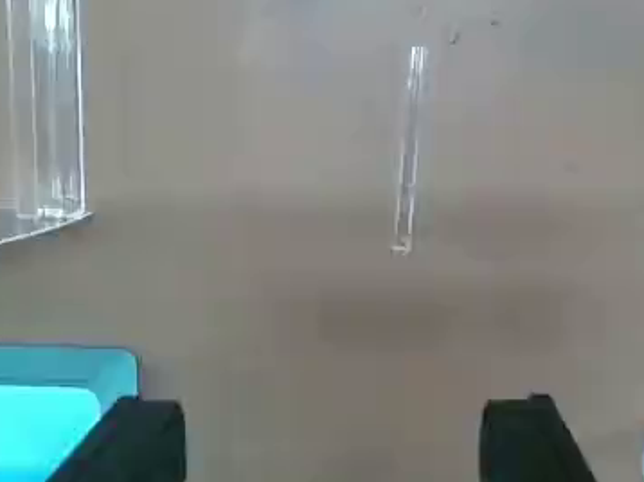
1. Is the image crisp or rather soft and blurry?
Rather soft and blurry
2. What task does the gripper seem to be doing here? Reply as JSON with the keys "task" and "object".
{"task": "approaching an item on the table, likely to pick it up", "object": "thin clear tube or rod"}
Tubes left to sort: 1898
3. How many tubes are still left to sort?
There are 1898 tubes left to sort.
4. Which is farther away in this picture, the surface at <479, 0> or the surface at <114, 297>?
The surface at <114, 297>.
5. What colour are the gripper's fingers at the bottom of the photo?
Black
